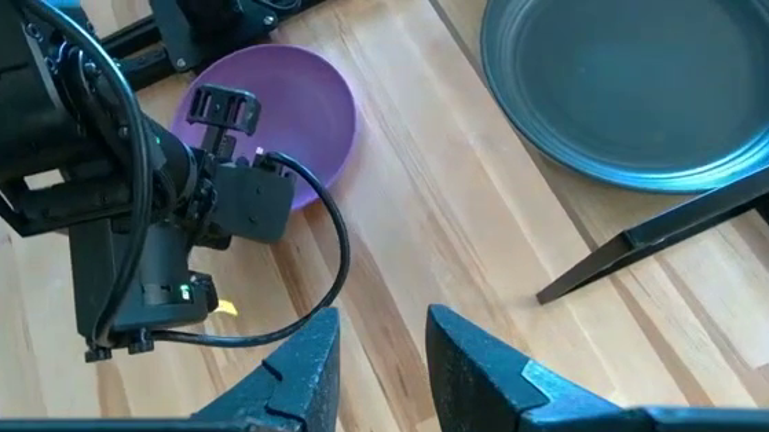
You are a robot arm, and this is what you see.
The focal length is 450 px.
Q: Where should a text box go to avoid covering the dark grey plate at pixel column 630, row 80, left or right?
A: left
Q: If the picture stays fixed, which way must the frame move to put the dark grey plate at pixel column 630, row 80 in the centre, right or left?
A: right
